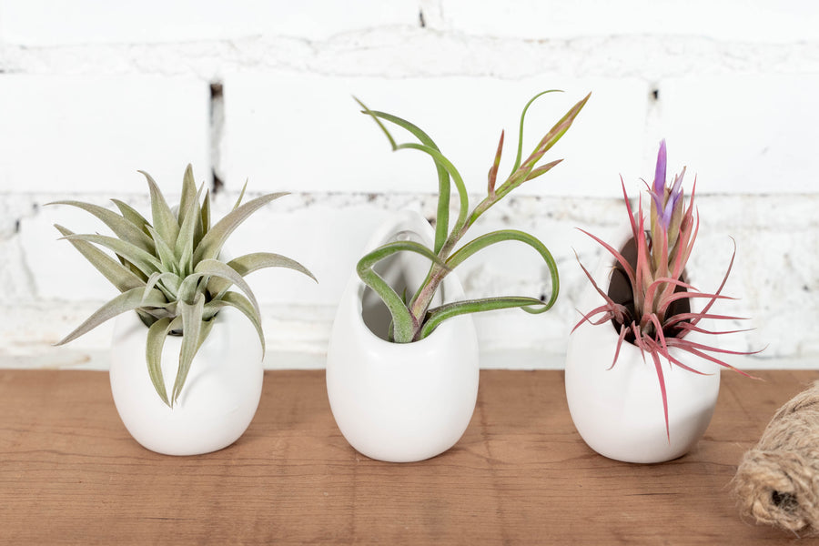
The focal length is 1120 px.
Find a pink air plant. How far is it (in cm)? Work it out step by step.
Position in the image: (662, 282)
Edges: (662, 143), (670, 438)
Size in the image = sqrt((670 - 662)^2 + (438 - 143)^2) = 295 px
Actual size: about 13.5 cm
Distance from the camera = focal length * actual size / size in the image = 1120 * 13.5 / 295 = 51.3 cm
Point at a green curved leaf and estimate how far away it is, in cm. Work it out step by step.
Position in the image: (439, 168)
Edges: (355, 97), (446, 239)
Size in the image = sqrt((446 - 355)^2 + (239 - 97)^2) = 169 px
Actual size: about 7.6 cm
Distance from the camera = focal length * actual size / size in the image = 1120 * 7.6 / 169 = 50.4 cm
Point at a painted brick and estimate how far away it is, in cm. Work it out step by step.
Position in the image: (447, 109)
Edges: (225, 131), (640, 131)
Size in the image = 640 - 225 = 415 px
Actual size: about 22.9 cm
Distance from the camera = focal length * actual size / size in the image = 1120 * 22.9 / 415 = 61.8 cm
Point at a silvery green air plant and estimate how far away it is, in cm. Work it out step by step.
Position in the image: (173, 270)
Edges: (56, 227), (311, 276)
Size in the image = sqrt((311 - 56)^2 + (276 - 227)^2) = 260 px
Actual size: about 12.1 cm
Distance from the camera = focal length * actual size / size in the image = 1120 * 12.1 / 260 = 52.1 cm
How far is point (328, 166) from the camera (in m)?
0.625
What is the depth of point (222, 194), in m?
0.632
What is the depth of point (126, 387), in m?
0.530
